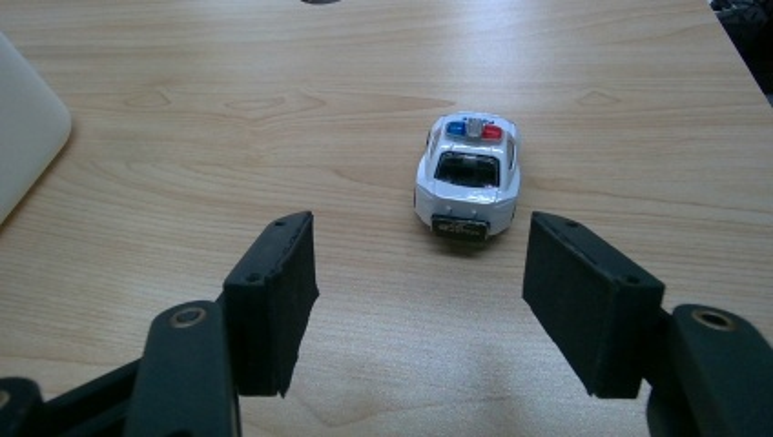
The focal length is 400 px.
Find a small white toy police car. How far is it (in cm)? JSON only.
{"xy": [467, 173], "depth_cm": 15.2}
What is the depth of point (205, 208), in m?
0.190
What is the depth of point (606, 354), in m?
0.071
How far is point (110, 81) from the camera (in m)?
0.260
